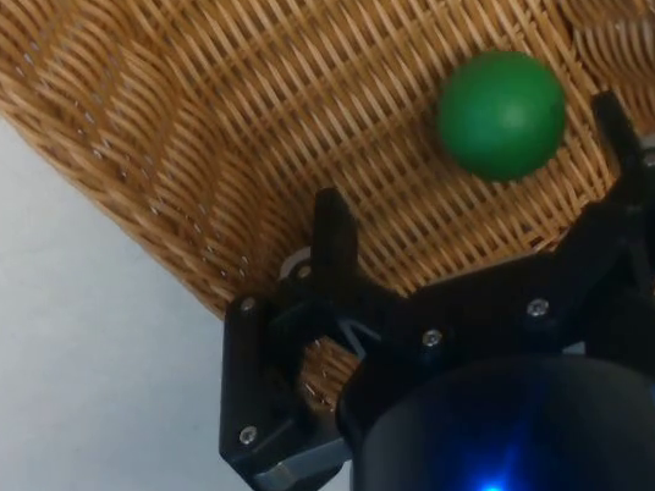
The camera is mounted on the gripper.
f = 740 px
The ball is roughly 44 millimeters across.
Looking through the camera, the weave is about 274 millimeters away.
